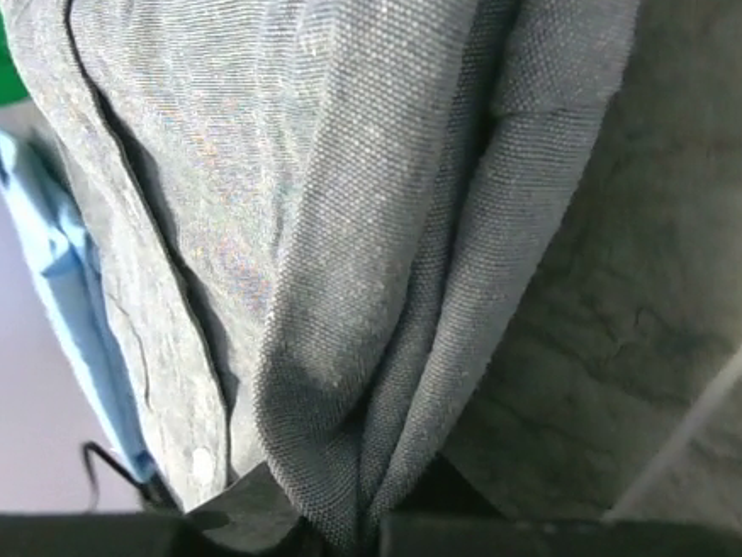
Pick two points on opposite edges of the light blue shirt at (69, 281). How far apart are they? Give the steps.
Real size ~ 29.3 cm
Edge pixels: (19, 139), (141, 481)
Size in pixels = sqrt((141 - 19)**2 + (481 - 139)**2) = 363 px
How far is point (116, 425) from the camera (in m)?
0.51
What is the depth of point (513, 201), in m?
0.07
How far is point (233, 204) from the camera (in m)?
0.12
